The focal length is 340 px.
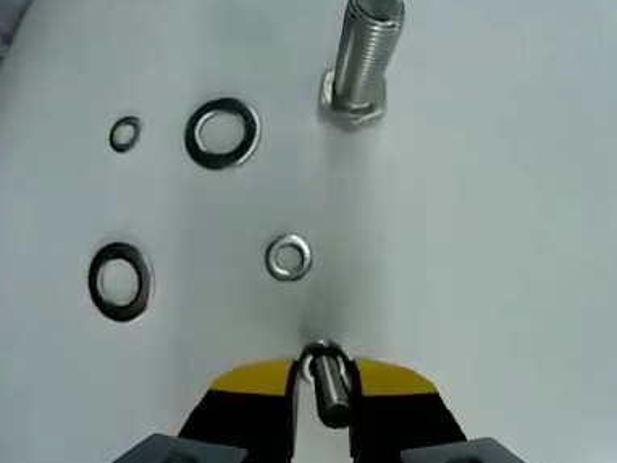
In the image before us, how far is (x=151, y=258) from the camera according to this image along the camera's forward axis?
0.140 metres

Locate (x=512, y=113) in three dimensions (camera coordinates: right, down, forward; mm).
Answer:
(110, -62, 153)

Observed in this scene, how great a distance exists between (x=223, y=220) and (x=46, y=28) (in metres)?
0.206

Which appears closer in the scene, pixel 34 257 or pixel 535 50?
pixel 34 257

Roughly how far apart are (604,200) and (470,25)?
13.4 centimetres

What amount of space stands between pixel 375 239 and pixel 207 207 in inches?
2.87

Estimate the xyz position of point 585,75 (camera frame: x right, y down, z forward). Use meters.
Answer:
(0.193, -0.105, 0.160)

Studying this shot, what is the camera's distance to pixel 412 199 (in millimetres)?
145

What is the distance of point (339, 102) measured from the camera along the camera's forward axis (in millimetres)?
138

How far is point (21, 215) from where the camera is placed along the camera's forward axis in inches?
5.54

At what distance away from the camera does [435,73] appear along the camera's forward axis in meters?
0.154

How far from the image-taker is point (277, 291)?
0.456ft

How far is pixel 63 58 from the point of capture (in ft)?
0.502

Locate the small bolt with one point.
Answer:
(330, 384)

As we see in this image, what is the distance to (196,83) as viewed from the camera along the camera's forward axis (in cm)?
15.1

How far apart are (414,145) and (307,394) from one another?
4.70 inches

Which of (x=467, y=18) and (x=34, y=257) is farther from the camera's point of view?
(x=467, y=18)
